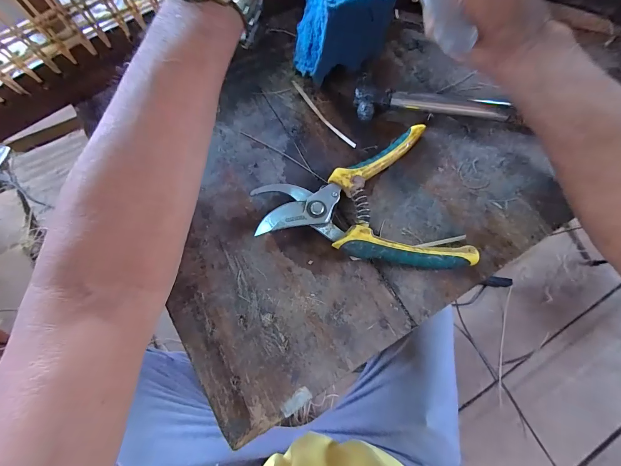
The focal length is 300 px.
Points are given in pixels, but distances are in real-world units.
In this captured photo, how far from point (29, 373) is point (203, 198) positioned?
0.162 metres

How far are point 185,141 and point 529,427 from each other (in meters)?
1.145

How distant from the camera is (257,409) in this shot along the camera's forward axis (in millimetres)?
223

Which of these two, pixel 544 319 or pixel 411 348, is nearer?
pixel 411 348

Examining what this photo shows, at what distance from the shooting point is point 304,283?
0.829ft

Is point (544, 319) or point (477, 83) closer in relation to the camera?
point (477, 83)

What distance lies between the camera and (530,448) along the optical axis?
2.688 feet

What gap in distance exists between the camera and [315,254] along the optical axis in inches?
10.19

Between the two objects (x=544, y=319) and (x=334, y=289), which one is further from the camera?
(x=544, y=319)

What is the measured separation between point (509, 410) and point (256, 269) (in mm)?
986

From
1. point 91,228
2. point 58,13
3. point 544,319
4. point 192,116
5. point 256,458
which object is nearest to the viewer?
point 91,228

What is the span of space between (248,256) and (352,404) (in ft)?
1.151

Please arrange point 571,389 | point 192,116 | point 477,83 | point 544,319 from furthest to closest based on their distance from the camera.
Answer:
point 544,319 → point 571,389 → point 477,83 → point 192,116

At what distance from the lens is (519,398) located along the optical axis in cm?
89.0

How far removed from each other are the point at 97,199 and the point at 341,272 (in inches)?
7.22

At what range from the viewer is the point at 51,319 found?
0.175 meters

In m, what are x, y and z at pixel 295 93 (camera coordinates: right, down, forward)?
(-0.015, -0.145, 0.308)

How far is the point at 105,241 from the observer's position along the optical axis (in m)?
0.189

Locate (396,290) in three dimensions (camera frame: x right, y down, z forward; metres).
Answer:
(0.073, 0.049, 0.252)

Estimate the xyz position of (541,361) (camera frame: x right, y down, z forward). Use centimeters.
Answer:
(70.1, 39.0, 89.7)

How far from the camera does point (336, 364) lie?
234 mm

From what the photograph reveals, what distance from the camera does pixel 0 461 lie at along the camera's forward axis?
13.6 centimetres

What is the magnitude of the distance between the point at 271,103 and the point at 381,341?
0.250 m
